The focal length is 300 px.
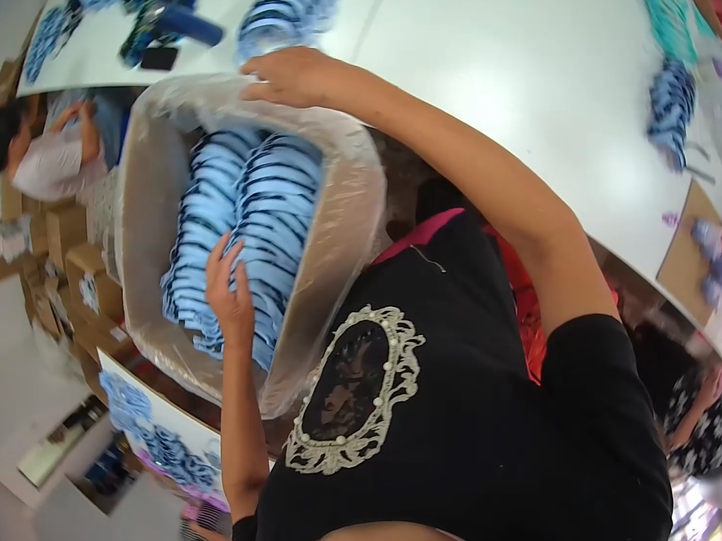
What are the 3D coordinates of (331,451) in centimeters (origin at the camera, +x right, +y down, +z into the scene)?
(-2.4, 15.1, 21.9)

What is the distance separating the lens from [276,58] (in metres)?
0.244

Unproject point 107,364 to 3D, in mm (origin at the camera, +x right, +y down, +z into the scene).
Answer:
(-1361, 500, 1136)

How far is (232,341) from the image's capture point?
415 mm

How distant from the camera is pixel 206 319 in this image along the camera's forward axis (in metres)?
0.598

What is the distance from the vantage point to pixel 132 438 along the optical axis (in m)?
1.376

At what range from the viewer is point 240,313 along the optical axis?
1.347 ft

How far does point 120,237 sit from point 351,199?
451 mm

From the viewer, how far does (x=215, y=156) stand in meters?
0.506

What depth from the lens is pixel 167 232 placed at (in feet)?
1.875

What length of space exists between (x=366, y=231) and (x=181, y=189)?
1.347ft

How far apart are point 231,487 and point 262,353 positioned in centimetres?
30.8

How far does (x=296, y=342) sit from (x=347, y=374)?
180 millimetres

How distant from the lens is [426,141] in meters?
0.238

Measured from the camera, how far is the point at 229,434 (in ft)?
1.249

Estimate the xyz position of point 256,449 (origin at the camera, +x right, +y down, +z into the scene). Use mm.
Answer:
(-162, 280, 391)
